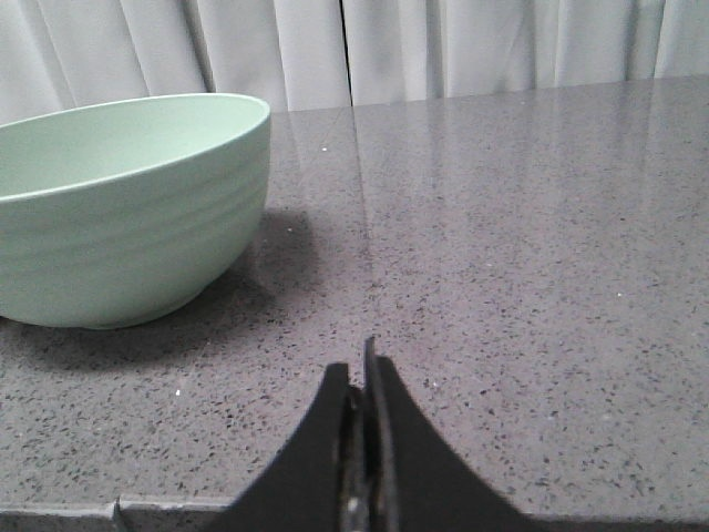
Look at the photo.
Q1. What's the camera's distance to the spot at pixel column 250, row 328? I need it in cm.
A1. 28.9 centimeters.

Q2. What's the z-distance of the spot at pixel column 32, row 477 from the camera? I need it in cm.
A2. 21.4 centimeters.

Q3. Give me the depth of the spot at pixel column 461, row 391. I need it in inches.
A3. 9.0 inches.

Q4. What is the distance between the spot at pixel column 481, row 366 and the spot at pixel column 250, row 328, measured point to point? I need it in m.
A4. 0.121 meters.

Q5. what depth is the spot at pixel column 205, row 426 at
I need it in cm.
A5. 22.9 centimeters.

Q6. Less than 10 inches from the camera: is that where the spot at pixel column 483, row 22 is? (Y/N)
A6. N.

